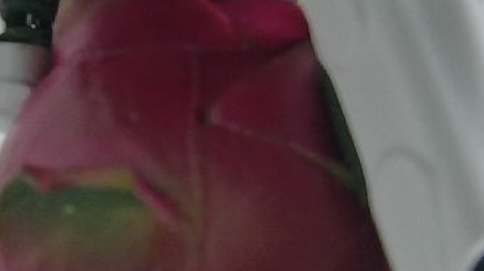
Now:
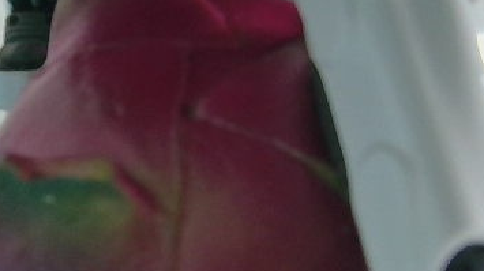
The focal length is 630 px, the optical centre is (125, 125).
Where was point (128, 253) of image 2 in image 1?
moved
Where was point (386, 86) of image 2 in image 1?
moved
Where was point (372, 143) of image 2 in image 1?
moved
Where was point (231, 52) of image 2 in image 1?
moved
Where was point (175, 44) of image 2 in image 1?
moved
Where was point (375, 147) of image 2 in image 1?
moved
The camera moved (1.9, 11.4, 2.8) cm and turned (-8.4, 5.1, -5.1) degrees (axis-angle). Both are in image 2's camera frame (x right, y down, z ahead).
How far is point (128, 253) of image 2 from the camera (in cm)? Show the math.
Same point in image 1: it moved, so can't triangulate
Depth: about 8.2 cm
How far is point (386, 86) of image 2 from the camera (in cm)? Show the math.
Same point in image 1: it moved, so can't triangulate
Depth: about 6.9 cm
